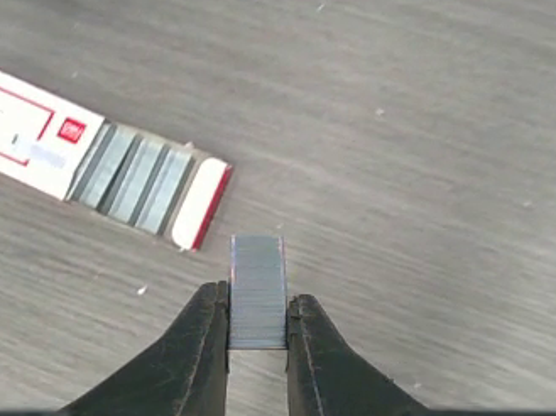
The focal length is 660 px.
- How far away does the spot at pixel (154, 279) sit from the point where this was shot?
A) 27.0 cm
B) 18.8 cm
- A
- In this picture, how far from the camera is the spot at pixel (409, 362)?
A) 25.7 cm
B) 15.1 cm
- A
- Quick one: depth of the spot at pixel (370, 405)?
A) 30.7 cm
B) 58.8 cm
C) 16.0 cm
D) 8.3 cm
- D
